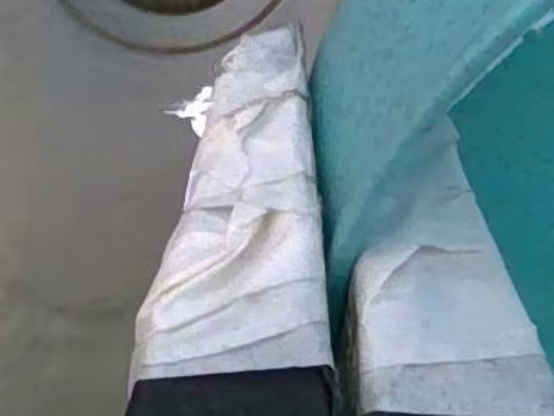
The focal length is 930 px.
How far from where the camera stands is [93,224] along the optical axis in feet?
1.254

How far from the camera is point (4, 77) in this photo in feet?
1.176

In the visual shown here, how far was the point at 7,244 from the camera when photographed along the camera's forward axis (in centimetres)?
37.2

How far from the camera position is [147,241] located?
0.391 meters

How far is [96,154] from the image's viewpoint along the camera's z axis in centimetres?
37.7

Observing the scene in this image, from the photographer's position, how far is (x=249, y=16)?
15.16 inches

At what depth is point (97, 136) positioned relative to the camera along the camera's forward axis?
376mm
